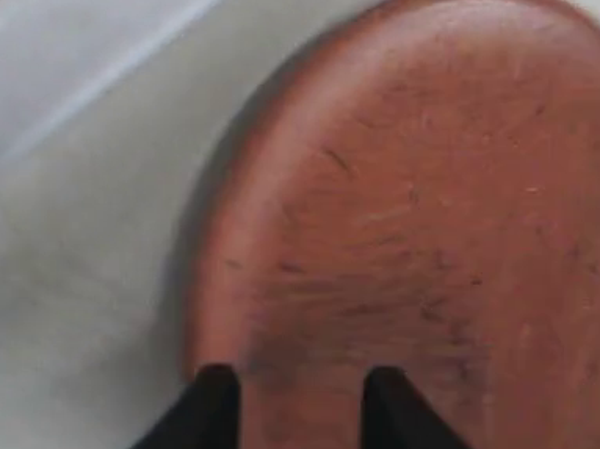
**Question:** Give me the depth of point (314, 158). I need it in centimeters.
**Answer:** 15.3 cm

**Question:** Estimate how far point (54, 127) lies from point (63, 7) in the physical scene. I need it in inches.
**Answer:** 0.8 in

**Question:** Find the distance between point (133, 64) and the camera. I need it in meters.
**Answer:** 0.148 m

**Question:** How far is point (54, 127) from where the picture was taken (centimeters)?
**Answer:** 14.1 cm

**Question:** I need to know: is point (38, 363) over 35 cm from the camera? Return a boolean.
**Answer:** false

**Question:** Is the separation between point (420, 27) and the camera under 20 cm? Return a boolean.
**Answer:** true

